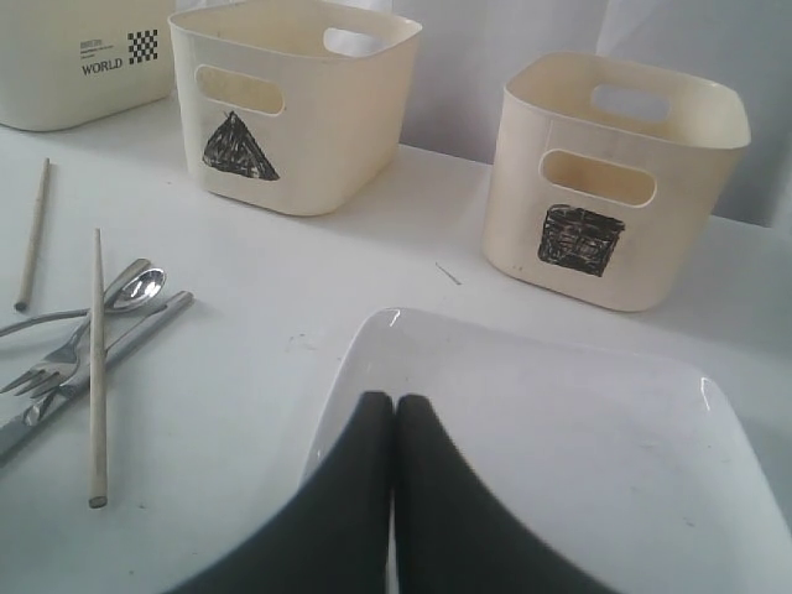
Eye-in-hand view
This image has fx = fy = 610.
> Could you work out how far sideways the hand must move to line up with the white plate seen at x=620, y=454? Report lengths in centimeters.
13.4 cm right
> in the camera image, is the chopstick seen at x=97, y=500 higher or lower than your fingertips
Lower
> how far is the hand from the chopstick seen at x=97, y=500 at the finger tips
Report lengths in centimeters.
Roughly 23.6 cm
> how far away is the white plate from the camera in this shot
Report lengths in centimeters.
Roughly 35.8 cm
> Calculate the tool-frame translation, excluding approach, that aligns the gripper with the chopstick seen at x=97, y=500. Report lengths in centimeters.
13.9 cm left; 13.4 cm down
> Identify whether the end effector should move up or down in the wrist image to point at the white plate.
Down
